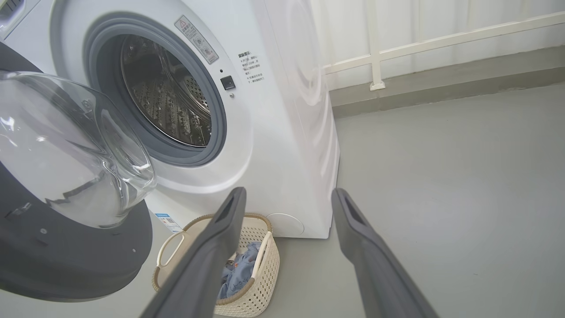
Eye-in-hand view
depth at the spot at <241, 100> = 0.407 m
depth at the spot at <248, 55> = 0.335 m
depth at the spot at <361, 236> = 0.078 m
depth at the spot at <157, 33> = 0.369 m
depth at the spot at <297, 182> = 0.482 m
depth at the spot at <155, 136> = 0.610 m
